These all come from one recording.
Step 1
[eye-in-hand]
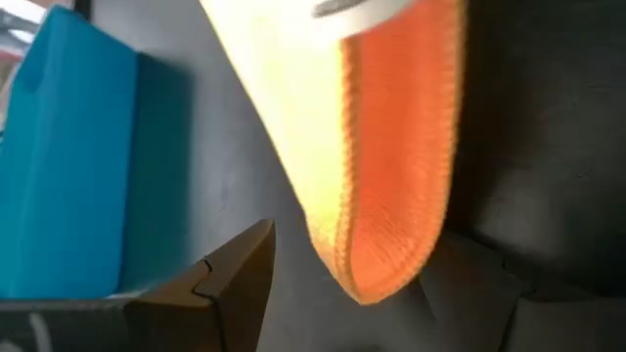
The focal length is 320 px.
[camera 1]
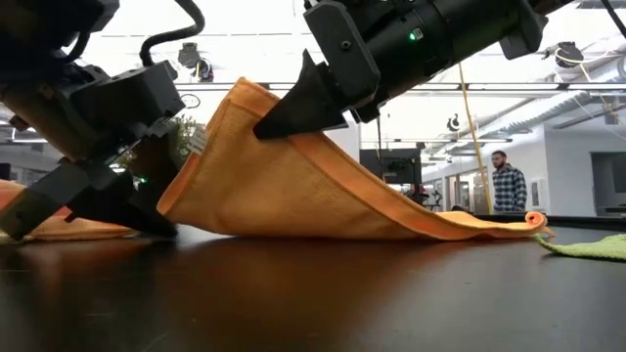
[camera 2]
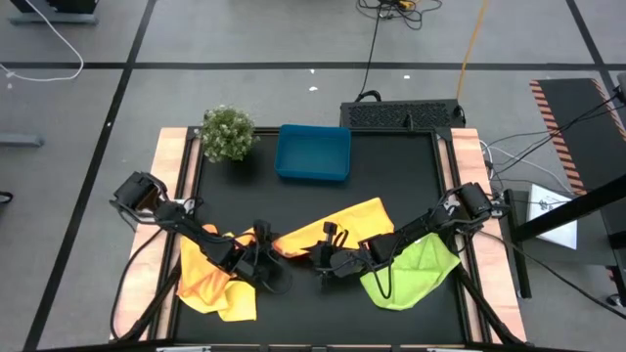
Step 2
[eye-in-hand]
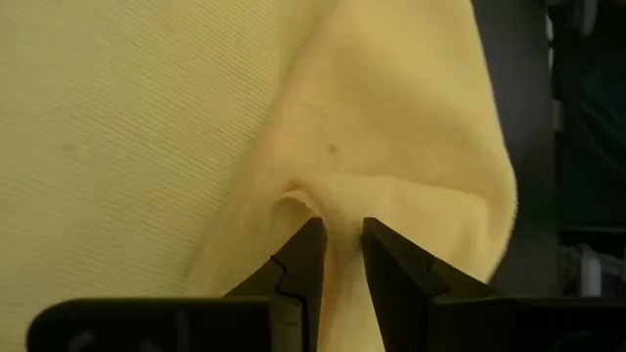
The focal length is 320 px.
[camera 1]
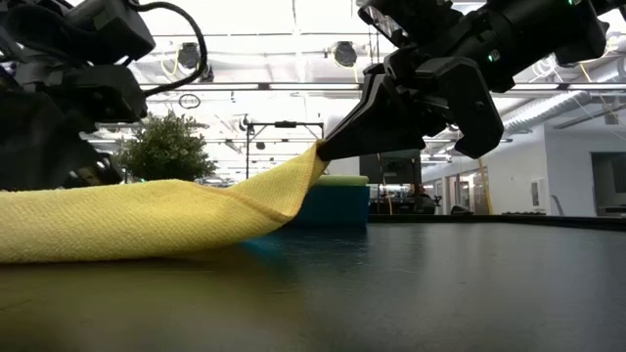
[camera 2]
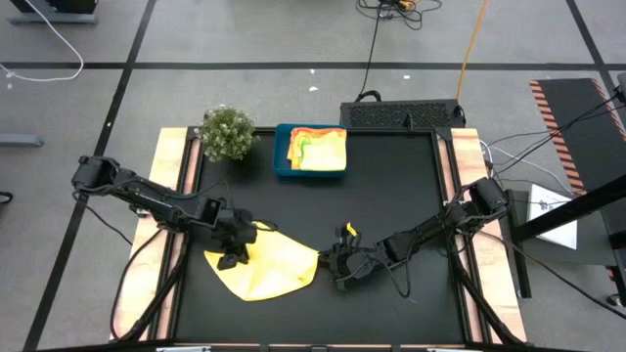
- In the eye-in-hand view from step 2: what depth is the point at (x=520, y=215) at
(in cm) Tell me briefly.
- It's roughly 23.7 centimetres from the lens.
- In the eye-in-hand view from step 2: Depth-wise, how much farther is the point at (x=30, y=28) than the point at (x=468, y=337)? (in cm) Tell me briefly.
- Something like 4.8 centimetres.
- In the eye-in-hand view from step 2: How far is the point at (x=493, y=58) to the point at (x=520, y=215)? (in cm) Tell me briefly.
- approx 11.7 centimetres
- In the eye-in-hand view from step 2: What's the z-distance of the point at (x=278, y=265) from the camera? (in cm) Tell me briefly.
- Roughly 7.1 centimetres from the viewpoint.
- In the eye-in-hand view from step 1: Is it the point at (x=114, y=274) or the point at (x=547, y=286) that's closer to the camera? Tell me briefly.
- The point at (x=547, y=286) is nearer.
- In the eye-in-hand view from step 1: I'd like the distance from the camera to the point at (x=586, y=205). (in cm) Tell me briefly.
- That's 8.6 centimetres.
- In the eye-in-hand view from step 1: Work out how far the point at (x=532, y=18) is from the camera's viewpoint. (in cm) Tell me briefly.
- I'd say 10.0 centimetres.
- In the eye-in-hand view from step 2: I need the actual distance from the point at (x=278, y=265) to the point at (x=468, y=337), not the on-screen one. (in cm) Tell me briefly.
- About 3.9 centimetres apart.
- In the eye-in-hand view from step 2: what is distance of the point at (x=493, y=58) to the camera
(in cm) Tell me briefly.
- Roughly 22.6 centimetres.
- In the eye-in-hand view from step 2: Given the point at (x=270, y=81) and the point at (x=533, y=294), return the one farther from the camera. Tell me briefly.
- The point at (x=533, y=294) is the farther one.
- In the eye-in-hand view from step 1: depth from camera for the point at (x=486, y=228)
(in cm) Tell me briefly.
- The point at (x=486, y=228) sits about 10.0 centimetres away.
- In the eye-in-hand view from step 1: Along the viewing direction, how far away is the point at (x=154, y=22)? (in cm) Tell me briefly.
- About 29.9 centimetres from the camera.
